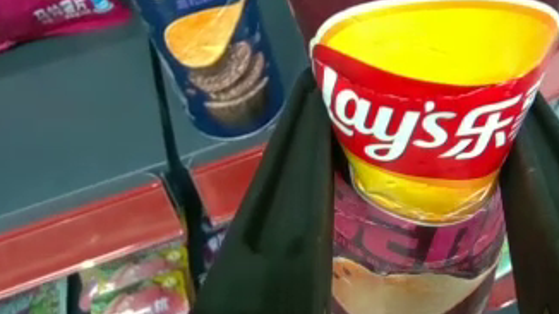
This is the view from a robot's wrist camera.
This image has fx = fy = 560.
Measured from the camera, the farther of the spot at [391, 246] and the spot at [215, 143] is the spot at [215, 143].
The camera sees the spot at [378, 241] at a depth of 11.8 cm.
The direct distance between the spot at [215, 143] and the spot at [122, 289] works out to 44.6 cm.
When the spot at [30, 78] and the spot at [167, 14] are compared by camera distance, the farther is the spot at [30, 78].
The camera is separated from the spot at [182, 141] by 37.1 cm.
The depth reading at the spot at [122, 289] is 74.6 cm.
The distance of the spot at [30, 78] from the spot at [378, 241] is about 39.4 cm.
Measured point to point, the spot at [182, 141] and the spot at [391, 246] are 26.8 cm apart.
